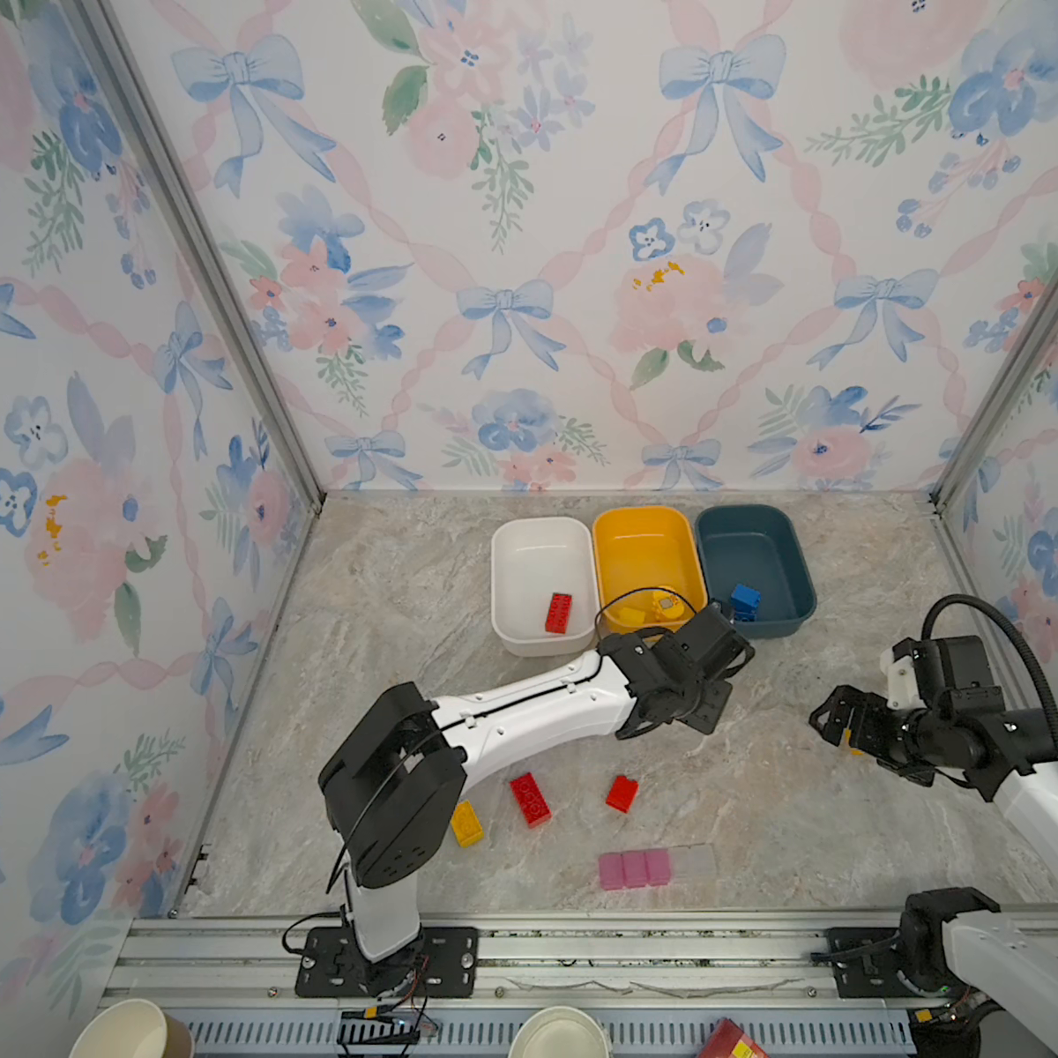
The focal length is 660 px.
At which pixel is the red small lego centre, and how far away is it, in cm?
(622, 791), 88.1 cm
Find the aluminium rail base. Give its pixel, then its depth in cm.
(808, 967), 76.7 cm
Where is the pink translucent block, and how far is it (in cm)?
(695, 863), 82.3 cm
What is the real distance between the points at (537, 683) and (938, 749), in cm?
39.9
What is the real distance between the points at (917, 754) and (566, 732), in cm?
37.2
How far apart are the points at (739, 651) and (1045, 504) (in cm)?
66.8
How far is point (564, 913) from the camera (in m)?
0.797
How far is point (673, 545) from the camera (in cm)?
113.6
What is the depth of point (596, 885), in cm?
81.3
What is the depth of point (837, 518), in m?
1.206
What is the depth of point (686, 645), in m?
0.652
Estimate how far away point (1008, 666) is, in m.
1.060
